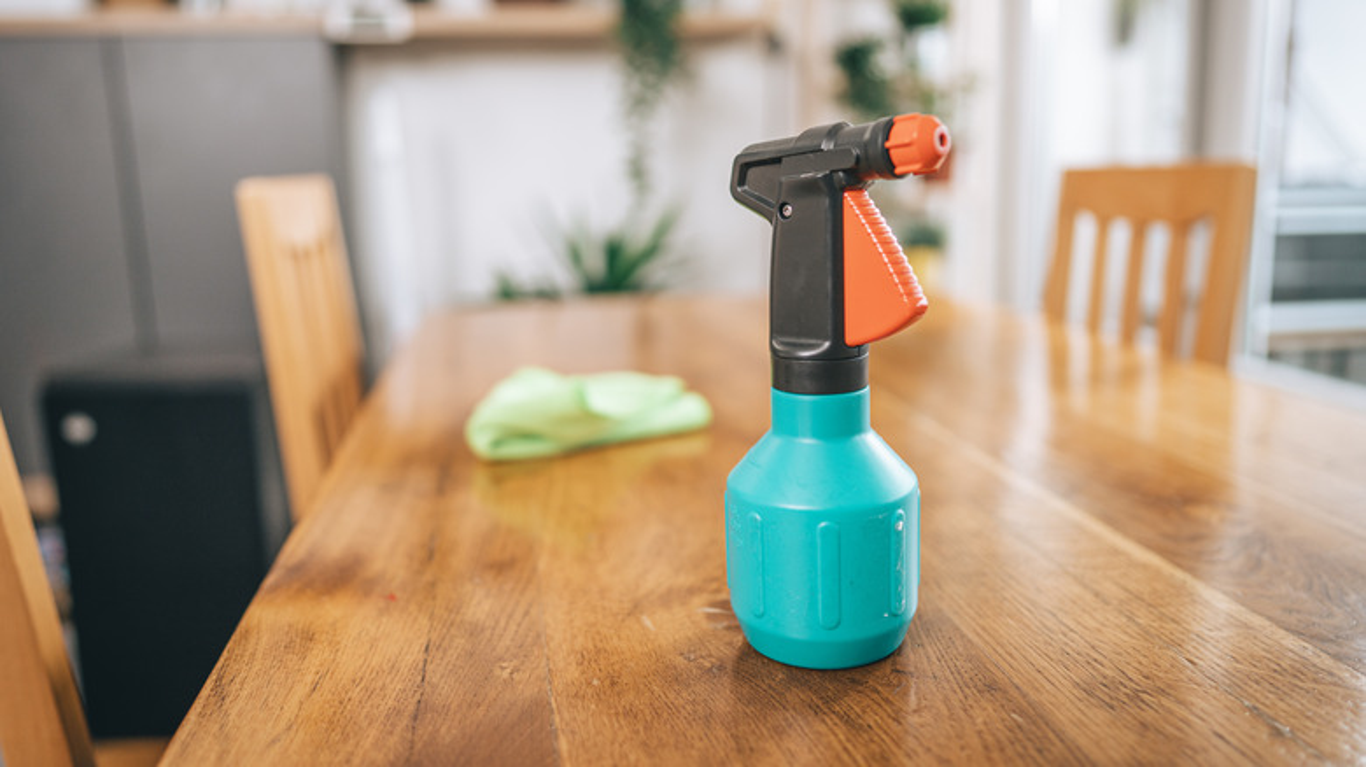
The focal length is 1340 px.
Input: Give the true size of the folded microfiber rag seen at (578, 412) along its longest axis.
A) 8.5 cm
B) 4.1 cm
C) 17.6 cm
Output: C
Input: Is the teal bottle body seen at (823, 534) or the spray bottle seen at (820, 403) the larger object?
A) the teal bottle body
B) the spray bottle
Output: B
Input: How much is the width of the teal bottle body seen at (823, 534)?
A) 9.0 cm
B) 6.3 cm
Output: A
